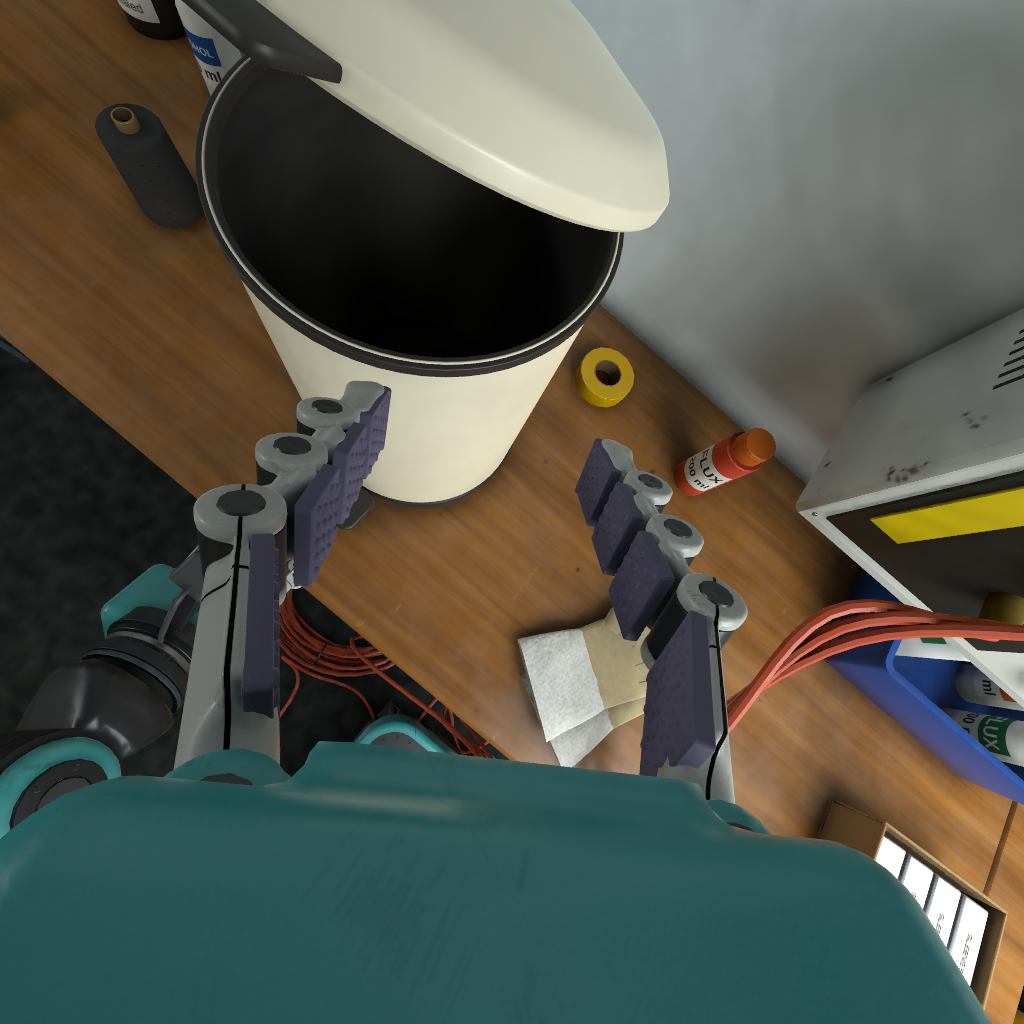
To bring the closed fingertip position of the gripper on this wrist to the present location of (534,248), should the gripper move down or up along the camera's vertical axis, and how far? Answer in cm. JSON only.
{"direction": "up", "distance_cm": 22.2}

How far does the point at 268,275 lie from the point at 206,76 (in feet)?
1.670

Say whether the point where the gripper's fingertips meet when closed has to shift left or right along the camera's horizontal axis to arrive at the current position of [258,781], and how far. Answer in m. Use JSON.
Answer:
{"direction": "left", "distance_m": 0.020}

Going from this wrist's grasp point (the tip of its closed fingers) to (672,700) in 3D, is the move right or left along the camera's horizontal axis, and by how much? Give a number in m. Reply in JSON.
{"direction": "right", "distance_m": 0.036}

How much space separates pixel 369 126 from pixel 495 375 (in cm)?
24.4

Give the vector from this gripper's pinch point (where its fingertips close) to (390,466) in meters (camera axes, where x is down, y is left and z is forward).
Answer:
(-0.026, 0.104, 0.278)

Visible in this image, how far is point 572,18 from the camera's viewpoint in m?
0.193

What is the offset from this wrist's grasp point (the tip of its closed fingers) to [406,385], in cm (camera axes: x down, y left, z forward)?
(-5.8, 5.4, 12.2)

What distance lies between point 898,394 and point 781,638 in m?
0.345

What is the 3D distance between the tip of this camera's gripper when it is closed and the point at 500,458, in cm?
37.6

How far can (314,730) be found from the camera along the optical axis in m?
1.406

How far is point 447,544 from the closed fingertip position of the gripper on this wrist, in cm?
43.8

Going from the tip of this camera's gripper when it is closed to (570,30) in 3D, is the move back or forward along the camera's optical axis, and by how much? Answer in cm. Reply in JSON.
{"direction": "forward", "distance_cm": 3.6}

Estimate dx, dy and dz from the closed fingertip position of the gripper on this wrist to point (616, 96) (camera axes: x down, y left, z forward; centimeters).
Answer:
(-15.9, -5.1, 4.6)

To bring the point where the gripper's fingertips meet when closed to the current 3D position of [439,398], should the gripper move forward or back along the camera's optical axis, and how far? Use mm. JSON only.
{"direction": "forward", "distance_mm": 139}

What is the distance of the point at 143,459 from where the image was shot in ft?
4.805

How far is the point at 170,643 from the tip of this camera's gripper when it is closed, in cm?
27.1

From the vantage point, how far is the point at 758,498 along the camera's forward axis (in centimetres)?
68.8

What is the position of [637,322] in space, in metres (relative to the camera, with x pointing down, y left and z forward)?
(-0.283, -0.187, 0.692)

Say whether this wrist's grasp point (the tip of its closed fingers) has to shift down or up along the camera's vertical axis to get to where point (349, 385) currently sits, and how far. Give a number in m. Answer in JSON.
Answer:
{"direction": "up", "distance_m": 0.023}
